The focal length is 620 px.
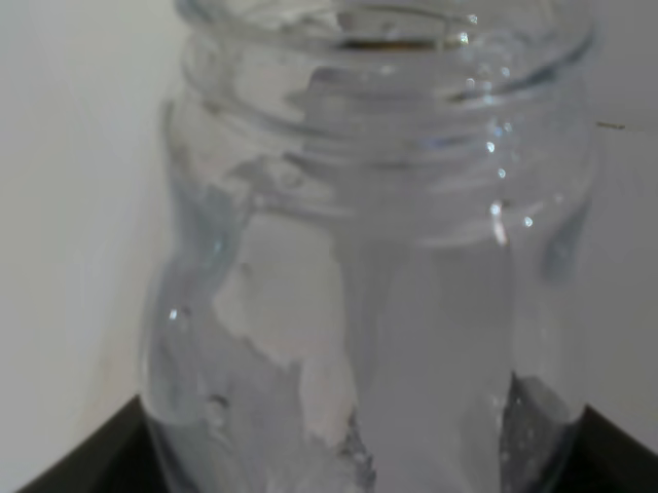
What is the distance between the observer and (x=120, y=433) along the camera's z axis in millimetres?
101

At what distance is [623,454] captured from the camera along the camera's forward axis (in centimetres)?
8.5

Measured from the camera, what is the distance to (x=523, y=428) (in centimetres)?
10.7

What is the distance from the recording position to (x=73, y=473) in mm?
90

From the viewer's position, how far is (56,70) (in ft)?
0.794

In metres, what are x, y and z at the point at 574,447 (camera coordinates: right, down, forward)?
(0.035, 0.028, 0.090)

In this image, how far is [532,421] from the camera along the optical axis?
104mm

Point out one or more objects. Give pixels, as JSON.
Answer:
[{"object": "bottle", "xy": [380, 258]}]

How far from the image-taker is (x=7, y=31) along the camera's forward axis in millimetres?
233

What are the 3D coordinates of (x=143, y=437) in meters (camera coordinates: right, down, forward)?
(-0.032, 0.033, 0.109)

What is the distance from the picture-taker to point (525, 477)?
10.8cm
